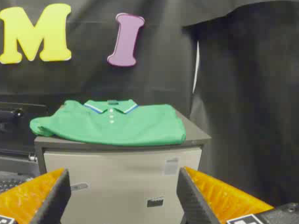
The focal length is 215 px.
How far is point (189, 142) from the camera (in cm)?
46.5
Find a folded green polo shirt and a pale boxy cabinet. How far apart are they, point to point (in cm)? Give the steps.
Folded green polo shirt: pixel (113, 124), depth ≈ 51.4 cm
Pale boxy cabinet: pixel (123, 205), depth ≈ 48.6 cm
Offset across the image ≈ 24.3 cm
Depth offset = 51.4 - 48.6 = 2.8 cm
Total distance = sqrt(offset across the image^2 + depth offset^2) = sqrt(24.3^2 + 2.8^2) = 24.5 cm
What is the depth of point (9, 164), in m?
0.643
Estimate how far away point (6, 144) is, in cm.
66.9
